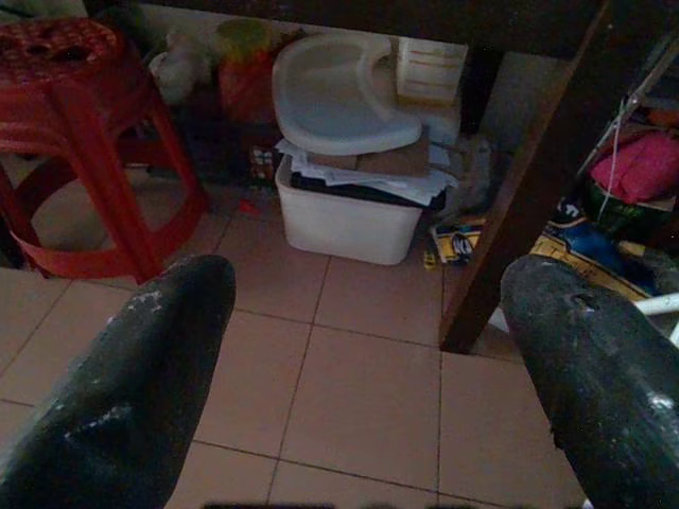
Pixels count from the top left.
distance camera to point <228, 481> (millimetres):
698
point <408, 55> camera depth (millimetres):
883
point <473, 128> vs point <140, 364> farther:
point <473, 128>
which farther point <589, 91> or point <30, 384>:
point <30, 384>
point <400, 371> observed depth (millimetres):
835
Euclidean distance point <473, 128> to point <408, 55> (millimetres):
281
